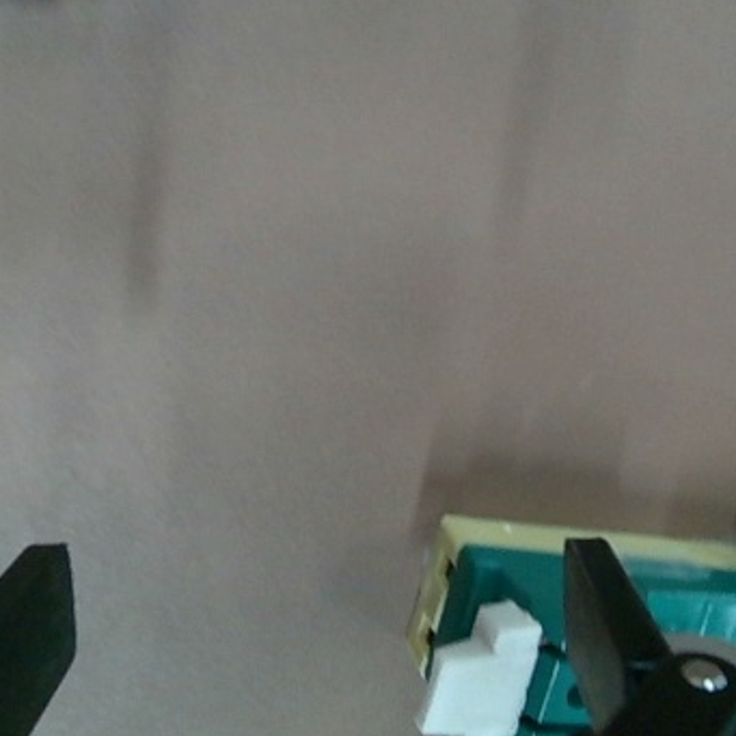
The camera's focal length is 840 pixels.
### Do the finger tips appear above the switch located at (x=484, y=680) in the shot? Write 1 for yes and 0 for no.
1

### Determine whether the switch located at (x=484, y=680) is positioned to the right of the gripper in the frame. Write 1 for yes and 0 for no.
1

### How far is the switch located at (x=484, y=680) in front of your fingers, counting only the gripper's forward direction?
0.036 m

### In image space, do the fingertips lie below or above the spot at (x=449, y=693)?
above

